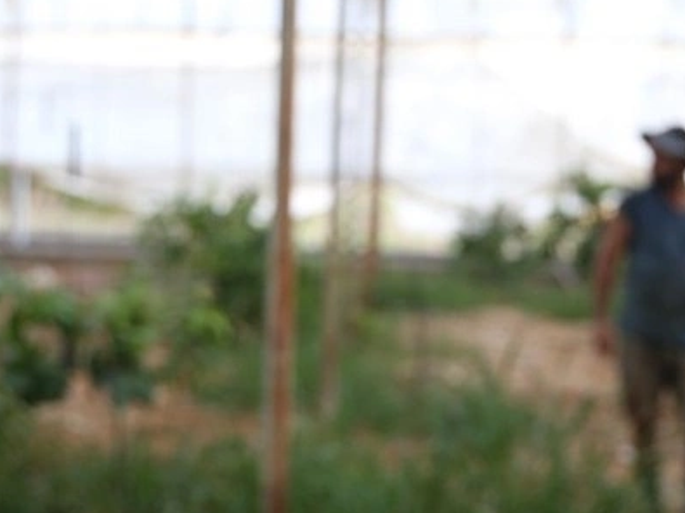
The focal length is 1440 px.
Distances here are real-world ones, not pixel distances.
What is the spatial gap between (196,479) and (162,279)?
148cm

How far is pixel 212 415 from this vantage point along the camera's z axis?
21.6ft

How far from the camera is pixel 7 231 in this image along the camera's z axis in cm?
1443

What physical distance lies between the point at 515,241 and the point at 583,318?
194 cm

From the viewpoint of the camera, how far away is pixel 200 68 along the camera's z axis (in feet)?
51.0

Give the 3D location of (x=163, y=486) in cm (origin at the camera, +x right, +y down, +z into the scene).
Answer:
(-61, 79, 496)

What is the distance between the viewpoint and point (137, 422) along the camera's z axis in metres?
6.41

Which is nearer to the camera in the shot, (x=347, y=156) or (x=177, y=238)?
(x=177, y=238)

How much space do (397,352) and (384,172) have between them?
7.49m

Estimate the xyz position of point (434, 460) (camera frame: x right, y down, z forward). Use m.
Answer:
(0.29, 0.65, 4.59)

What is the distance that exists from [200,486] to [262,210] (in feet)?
27.9

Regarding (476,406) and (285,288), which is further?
(476,406)

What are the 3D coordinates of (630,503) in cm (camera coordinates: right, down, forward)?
(90, 77, 452)

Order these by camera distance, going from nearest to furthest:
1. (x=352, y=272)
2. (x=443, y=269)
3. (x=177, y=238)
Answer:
(x=177, y=238) < (x=352, y=272) < (x=443, y=269)

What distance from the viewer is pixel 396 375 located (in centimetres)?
724

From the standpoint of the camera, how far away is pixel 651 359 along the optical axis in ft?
16.9

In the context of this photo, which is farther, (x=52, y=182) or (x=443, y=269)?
(x=52, y=182)

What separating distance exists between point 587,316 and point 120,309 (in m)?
5.93

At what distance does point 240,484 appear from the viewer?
496 centimetres

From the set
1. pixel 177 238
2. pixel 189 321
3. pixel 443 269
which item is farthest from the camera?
pixel 443 269

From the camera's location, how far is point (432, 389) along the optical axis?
6.54m

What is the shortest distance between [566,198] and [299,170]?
3.67 metres

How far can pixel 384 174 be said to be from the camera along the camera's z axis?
50.6 feet
